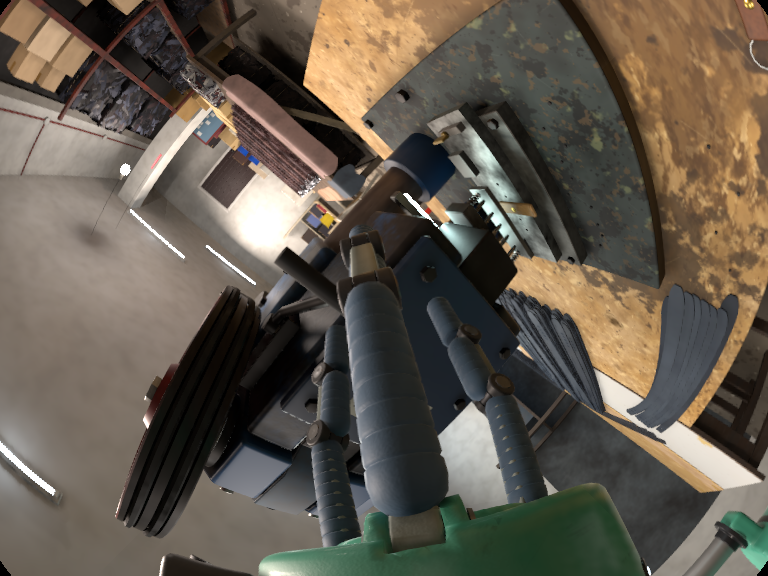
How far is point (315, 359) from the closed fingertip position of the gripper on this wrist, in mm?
157

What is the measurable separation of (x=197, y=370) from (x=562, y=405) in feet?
10.92

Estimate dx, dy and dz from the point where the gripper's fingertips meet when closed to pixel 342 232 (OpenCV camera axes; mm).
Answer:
(-75, -112, 332)

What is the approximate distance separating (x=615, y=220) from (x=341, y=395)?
0.40 meters

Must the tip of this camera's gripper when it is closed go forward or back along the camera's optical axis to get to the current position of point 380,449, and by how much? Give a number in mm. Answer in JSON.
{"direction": "back", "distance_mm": 131}

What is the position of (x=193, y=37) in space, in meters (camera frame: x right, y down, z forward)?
(-2.676, -3.519, 2.203)

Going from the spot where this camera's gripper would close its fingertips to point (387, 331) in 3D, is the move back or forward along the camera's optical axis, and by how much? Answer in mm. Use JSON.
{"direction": "back", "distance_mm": 109}

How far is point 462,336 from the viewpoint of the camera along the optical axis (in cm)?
15.7

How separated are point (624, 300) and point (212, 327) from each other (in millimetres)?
710

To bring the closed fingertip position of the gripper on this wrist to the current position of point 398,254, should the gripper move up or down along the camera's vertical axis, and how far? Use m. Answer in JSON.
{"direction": "up", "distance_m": 0.045}

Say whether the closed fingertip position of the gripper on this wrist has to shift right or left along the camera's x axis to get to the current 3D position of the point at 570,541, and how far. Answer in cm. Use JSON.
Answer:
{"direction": "right", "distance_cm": 3.1}

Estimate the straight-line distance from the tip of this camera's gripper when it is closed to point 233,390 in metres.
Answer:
0.17

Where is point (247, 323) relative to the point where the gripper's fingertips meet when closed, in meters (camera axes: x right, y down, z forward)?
(-0.151, 0.029, 0.114)

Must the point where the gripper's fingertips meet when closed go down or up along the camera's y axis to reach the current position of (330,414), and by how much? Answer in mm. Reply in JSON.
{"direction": "down", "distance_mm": 52}

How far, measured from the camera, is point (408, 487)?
0.04m

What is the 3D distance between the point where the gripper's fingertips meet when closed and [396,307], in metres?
0.10

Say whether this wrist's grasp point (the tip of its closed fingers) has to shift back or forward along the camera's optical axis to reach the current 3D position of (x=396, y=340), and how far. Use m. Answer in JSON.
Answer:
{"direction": "back", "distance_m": 0.111}

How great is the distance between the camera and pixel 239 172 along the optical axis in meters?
4.91

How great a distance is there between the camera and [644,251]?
27.5 centimetres

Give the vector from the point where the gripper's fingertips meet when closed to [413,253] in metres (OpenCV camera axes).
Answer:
(0.031, -0.045, 0.106)
